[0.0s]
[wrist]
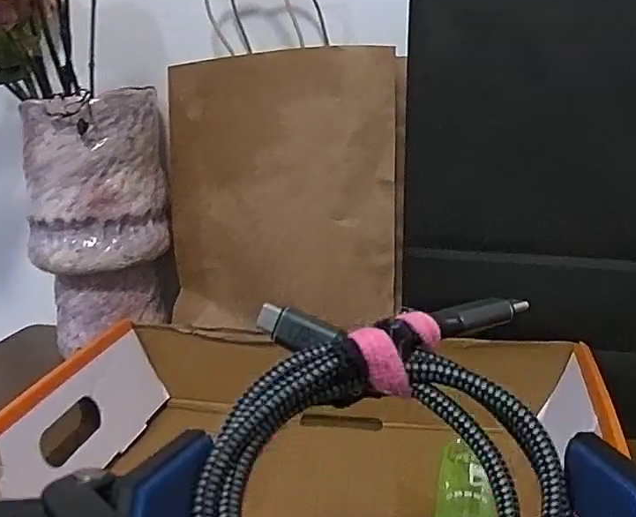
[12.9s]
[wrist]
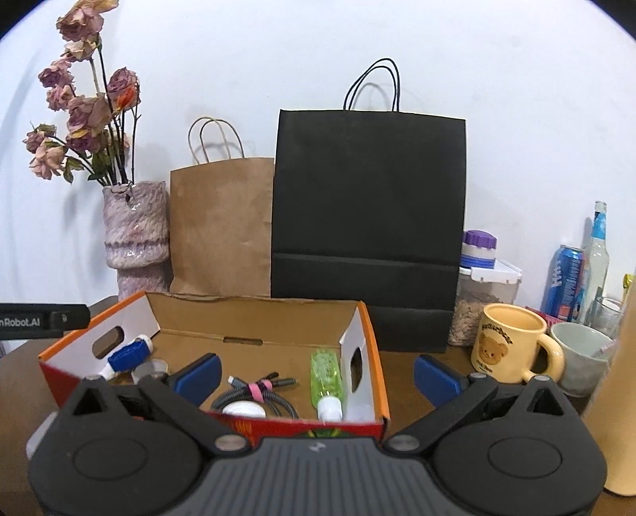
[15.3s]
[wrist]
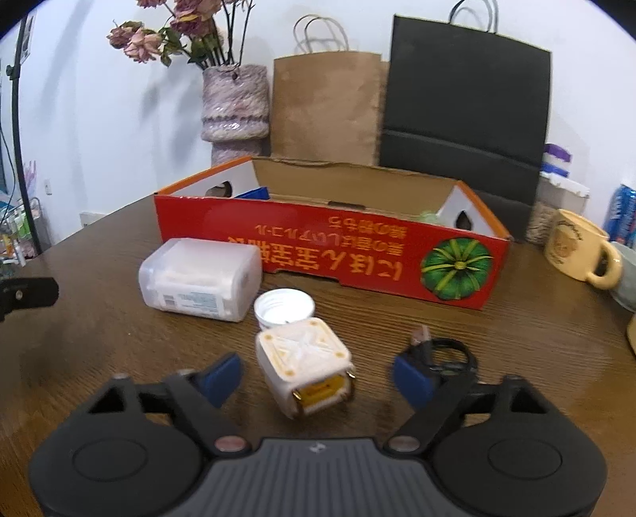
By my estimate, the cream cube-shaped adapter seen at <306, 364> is 0.139m from the camera.
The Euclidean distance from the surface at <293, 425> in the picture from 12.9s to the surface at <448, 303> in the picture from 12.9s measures 0.286m.
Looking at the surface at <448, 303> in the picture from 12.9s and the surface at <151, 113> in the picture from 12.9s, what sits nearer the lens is the surface at <448, 303> in the picture from 12.9s.
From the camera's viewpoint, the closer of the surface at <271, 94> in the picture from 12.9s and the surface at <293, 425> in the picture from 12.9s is the surface at <293, 425> in the picture from 12.9s.
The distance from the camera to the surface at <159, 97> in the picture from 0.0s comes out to 0.595m.
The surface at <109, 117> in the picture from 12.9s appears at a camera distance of 0.317m.
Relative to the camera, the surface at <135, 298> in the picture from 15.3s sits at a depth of 0.226m.
